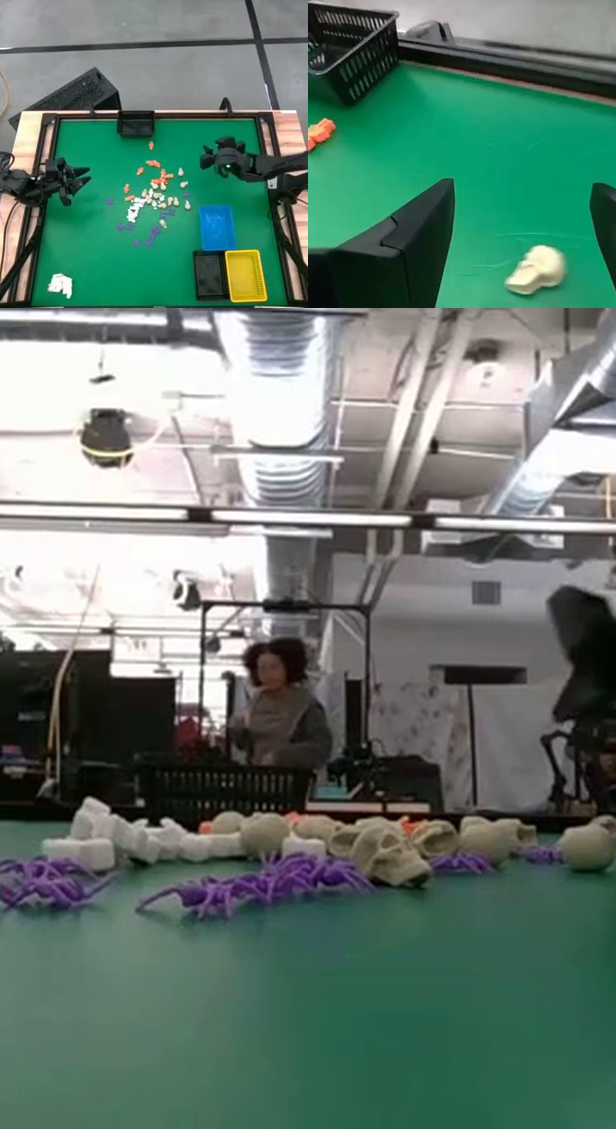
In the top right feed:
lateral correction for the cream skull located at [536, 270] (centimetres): 1.3 to the right
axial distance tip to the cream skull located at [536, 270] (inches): 1.3
